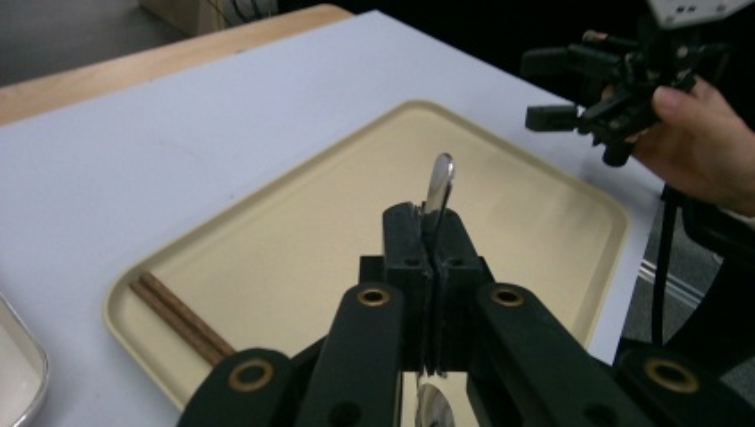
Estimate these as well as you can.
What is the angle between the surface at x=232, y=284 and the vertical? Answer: 89°
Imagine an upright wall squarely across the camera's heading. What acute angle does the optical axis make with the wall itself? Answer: 44°
